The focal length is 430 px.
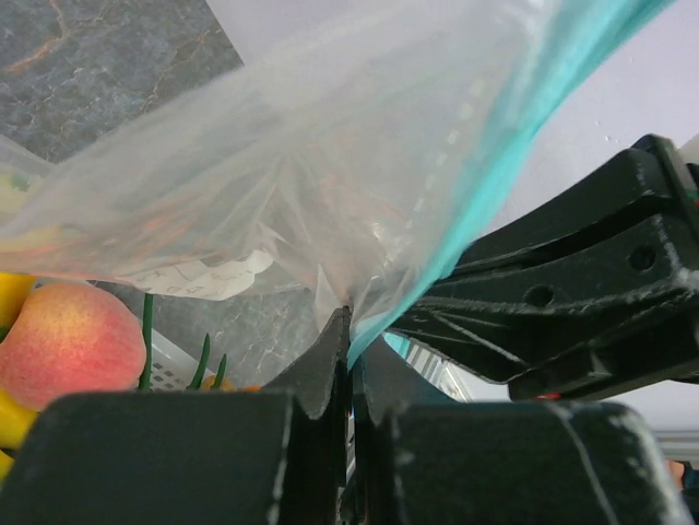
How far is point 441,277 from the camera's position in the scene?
6.58 inches

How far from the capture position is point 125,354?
245 mm

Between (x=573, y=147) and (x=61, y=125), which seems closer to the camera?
(x=61, y=125)

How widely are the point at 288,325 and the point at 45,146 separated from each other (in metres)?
0.312

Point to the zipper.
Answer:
[513, 143]

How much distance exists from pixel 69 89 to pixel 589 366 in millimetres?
494

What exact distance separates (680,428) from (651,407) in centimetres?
5.4

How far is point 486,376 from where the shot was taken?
18.8 centimetres

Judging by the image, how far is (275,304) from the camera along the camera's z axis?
534 millimetres

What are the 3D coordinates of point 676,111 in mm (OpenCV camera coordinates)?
(334, -159, 440)

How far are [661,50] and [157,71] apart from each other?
0.538 m

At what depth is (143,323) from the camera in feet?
0.984

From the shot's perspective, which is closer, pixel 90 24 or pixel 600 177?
pixel 600 177

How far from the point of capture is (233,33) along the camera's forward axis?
629mm

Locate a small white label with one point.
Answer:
[209, 279]

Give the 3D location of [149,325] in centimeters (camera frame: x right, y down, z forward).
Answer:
(-14.5, 4.3, 30.0)

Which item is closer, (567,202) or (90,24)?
(567,202)

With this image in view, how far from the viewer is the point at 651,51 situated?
1.384ft

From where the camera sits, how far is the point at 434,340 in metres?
0.189
